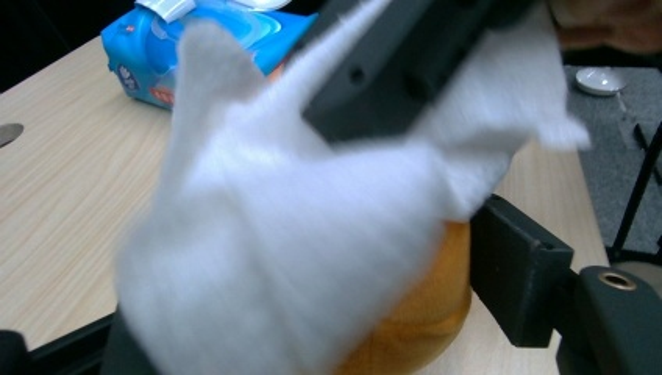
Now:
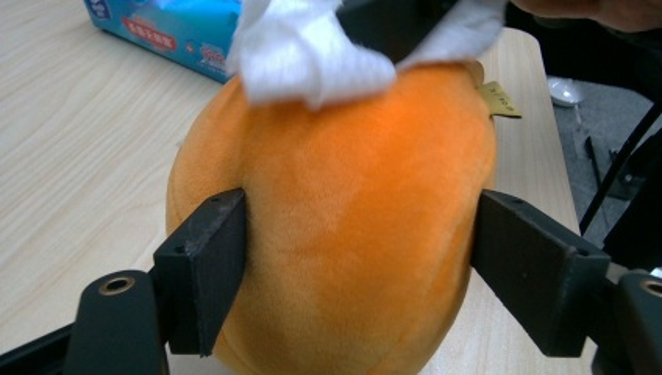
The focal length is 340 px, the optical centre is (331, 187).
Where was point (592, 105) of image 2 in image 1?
[637, 90]
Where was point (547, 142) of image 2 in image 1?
[561, 154]
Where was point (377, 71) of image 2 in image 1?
moved
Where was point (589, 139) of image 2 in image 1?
[638, 127]
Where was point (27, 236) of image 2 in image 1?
[80, 296]
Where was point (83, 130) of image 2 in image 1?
[122, 193]
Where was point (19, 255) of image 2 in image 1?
[74, 314]
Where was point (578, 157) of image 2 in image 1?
[628, 147]
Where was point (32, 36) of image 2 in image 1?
[79, 113]
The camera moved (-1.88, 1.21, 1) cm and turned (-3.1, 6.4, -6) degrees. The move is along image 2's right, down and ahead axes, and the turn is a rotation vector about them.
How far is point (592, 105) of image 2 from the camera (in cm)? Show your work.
Match in image 1: (637, 90)
Lens distortion: small
Without the rotation = (637, 90) rotated by (3.1, -6.4, 6) degrees = (586, 108)
Parallax in x = 586 - 592 = -6 px, too small to triangulate
Estimated depth ≈ 140.9 cm
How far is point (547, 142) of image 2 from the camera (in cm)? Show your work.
Match in image 1: (561, 154)
Lens distortion: small
Without the rotation = (561, 154) rotated by (3.1, -6.4, 6) degrees = (513, 159)
Parallax in x = 513 - 547 = -34 px
Pixels from centre = 513 - 331 = 182 px
Depth = (focal length · move right - pixels from centre · move ahead) / parallax = (340 · (-1.88) - 182 · 1) / (-34) = (-639.2 - 182) / (-34) = -821.2 / (-34) = 24.2 cm
